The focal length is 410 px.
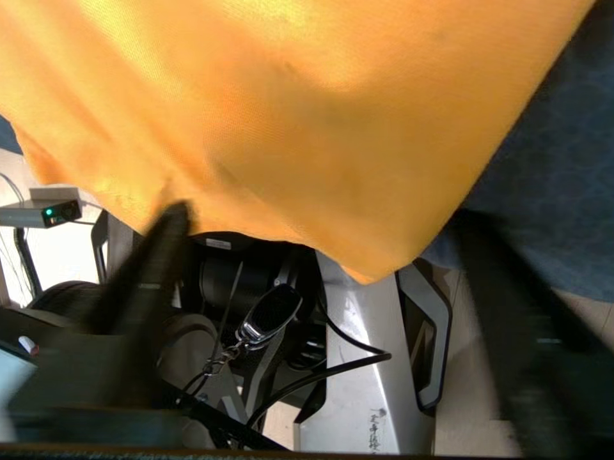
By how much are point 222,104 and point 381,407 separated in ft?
1.584

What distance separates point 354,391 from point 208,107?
19.08 inches

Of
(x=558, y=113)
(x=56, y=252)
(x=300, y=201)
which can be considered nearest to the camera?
(x=558, y=113)

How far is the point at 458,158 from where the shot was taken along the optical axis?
0.311 feet

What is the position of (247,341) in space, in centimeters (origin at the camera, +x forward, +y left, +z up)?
(32.3, 4.7, -8.7)

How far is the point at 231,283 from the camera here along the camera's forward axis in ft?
2.043

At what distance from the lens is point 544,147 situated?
8.9cm

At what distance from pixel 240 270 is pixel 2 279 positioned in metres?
1.247

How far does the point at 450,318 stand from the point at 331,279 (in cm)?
15.6

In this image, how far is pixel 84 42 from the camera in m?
0.110

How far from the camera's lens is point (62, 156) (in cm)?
14.5

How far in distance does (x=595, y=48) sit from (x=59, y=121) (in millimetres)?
147

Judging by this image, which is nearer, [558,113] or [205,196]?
[558,113]

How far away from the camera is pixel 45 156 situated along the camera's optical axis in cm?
15.0

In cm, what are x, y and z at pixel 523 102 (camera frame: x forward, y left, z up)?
(8.3, -4.3, 2.5)

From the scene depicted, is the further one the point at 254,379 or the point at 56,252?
the point at 56,252

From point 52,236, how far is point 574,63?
1.391 meters

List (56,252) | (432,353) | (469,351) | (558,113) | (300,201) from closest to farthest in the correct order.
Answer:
(558,113) → (300,201) → (432,353) → (469,351) → (56,252)

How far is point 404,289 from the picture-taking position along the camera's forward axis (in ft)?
1.636

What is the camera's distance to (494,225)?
0.346 ft

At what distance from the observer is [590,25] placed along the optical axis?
71mm

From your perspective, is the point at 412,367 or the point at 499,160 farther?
the point at 412,367

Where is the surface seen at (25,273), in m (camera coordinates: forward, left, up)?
(1.311, 0.927, -0.144)
